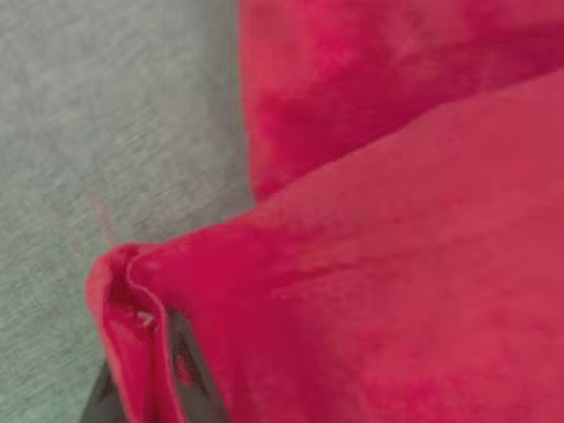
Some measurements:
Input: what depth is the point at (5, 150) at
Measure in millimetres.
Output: 131 millimetres.
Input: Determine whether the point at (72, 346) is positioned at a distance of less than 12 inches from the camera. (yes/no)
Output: Yes.
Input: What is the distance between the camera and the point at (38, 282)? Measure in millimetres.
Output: 131 millimetres.
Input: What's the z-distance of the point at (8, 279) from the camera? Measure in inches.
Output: 5.1 inches.
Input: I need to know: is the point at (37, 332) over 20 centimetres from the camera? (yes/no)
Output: No.
